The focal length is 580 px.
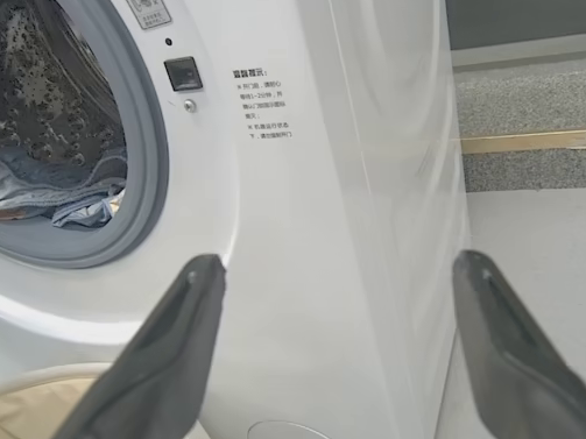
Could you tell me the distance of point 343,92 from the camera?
15.20 inches

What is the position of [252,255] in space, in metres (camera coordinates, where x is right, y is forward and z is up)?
(-0.031, 0.440, -0.027)

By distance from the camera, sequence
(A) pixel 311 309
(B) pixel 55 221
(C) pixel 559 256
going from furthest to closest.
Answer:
(C) pixel 559 256
(B) pixel 55 221
(A) pixel 311 309

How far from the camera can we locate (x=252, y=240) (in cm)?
43.1

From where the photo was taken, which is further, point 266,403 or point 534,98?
point 534,98

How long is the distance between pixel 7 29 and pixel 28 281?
0.849 feet

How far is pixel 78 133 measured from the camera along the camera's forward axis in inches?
24.48

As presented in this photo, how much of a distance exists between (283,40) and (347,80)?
77mm

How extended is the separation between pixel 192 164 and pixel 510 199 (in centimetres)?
73.0

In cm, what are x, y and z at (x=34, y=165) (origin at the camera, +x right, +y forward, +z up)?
(-28.1, 64.0, 5.9)

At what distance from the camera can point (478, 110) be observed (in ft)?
3.49

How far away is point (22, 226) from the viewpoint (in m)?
0.60

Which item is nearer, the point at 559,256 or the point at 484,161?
the point at 559,256

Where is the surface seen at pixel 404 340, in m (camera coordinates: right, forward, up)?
(0.102, 0.521, -0.111)

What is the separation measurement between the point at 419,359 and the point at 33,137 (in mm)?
473

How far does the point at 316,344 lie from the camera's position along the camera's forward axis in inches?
18.47

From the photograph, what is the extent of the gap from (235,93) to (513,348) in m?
0.30

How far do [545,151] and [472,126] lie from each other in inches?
5.54

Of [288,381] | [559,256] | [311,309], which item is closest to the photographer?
[311,309]

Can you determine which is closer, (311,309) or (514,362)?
(514,362)

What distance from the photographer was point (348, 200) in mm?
395

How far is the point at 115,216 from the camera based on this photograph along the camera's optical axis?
49.9cm

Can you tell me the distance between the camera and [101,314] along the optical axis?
58.6 centimetres
